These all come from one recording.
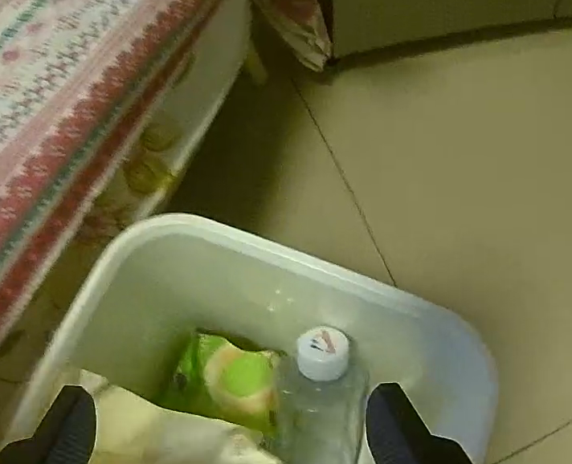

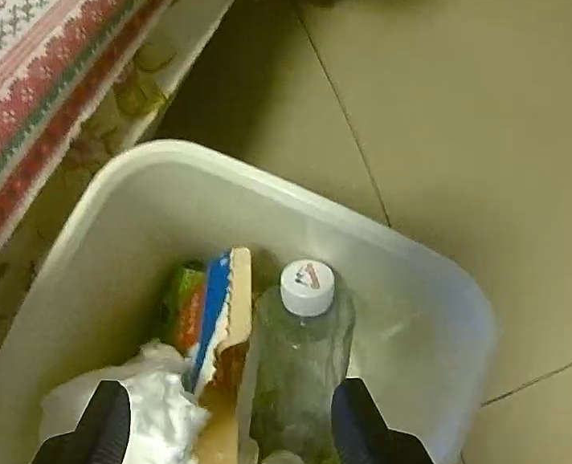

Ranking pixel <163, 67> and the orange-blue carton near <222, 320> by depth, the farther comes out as pixel <163, 67>.
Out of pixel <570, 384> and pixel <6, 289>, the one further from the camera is pixel <570, 384>.
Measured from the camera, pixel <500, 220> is 53 centimeters away.
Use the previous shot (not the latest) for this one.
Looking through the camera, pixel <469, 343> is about 23 centimeters away.
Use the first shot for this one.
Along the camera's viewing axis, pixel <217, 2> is 35 centimeters out.
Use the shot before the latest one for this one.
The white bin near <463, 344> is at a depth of 23 centimeters.
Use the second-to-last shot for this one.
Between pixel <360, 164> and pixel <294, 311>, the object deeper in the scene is pixel <360, 164>.
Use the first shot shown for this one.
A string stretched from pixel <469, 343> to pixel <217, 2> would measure 30 centimeters.
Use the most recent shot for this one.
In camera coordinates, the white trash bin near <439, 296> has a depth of 24 centimeters.
